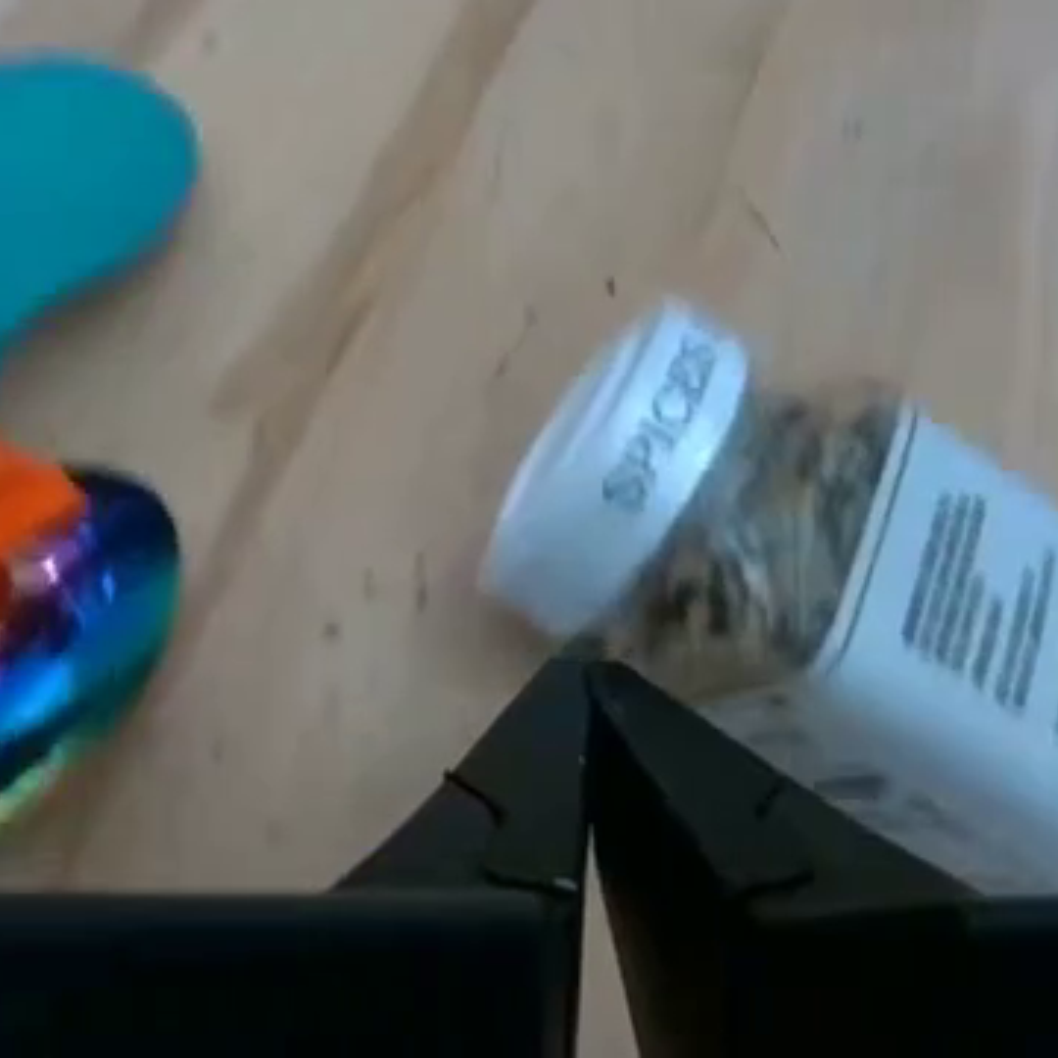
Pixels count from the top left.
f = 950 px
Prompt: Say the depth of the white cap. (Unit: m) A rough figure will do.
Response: 0.11 m

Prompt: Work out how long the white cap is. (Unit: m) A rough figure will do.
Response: 0.04 m

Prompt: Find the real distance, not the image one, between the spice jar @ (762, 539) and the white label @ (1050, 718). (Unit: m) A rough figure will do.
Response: 0.04 m

